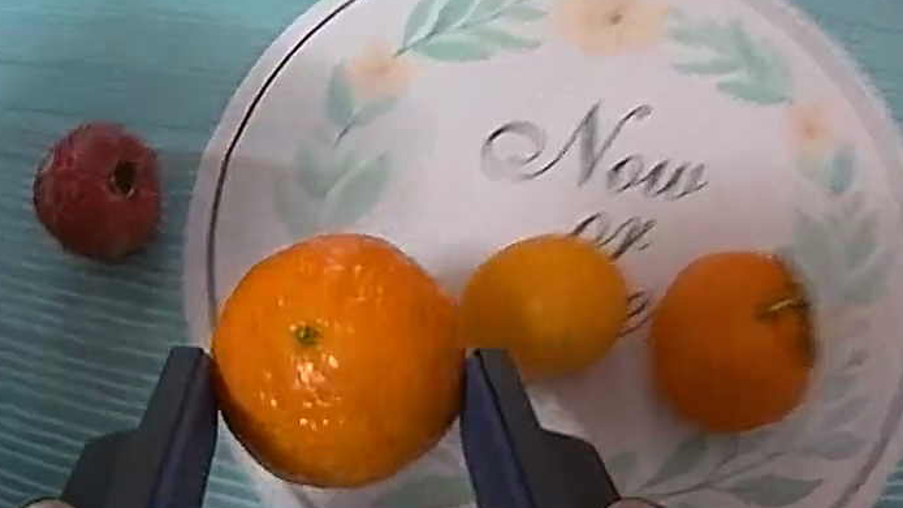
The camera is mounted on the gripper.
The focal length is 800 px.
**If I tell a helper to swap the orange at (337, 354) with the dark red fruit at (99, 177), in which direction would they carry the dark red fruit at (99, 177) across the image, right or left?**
Right

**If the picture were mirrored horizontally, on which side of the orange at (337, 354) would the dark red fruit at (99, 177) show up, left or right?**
Right

